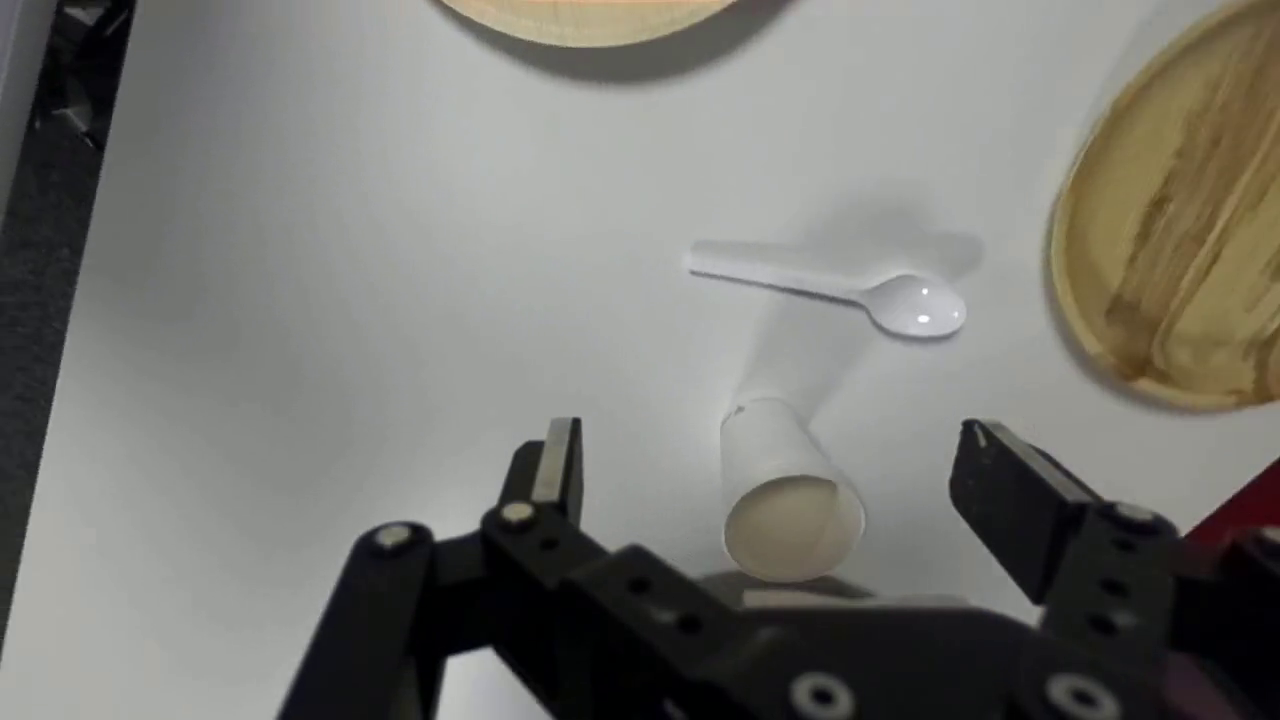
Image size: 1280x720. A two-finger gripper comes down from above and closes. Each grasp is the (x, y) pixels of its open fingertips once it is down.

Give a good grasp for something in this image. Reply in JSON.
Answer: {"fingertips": [[706, 506], [854, 463]]}

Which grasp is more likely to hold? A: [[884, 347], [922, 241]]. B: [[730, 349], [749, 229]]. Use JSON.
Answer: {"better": "A", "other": "off_balance"}

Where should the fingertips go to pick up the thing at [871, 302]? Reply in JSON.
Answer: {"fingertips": [[876, 336], [901, 251]]}

